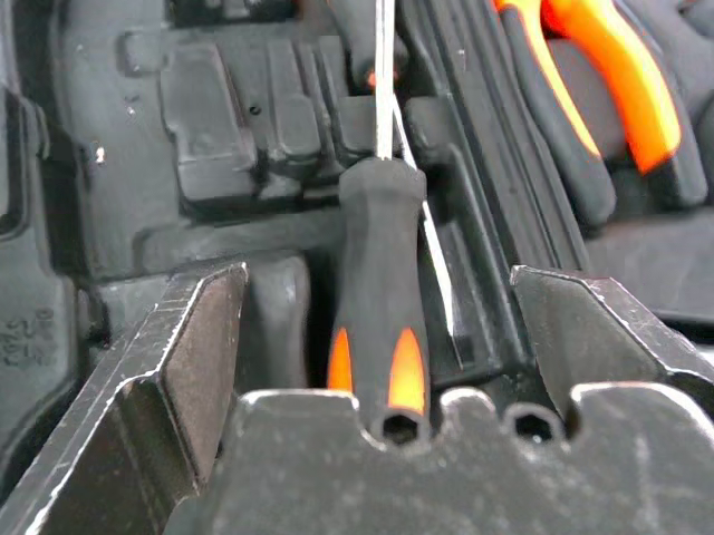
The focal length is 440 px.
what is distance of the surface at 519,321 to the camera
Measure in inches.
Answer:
I'd say 4.6 inches.
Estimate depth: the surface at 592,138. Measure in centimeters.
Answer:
Around 14.3 centimeters.
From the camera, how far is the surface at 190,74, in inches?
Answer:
5.1 inches, roughly.
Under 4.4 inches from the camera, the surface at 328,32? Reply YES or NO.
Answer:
NO
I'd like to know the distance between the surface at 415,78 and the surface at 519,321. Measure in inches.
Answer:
Straight line: 3.3 inches.
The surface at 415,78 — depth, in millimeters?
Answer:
Close to 142 millimeters.
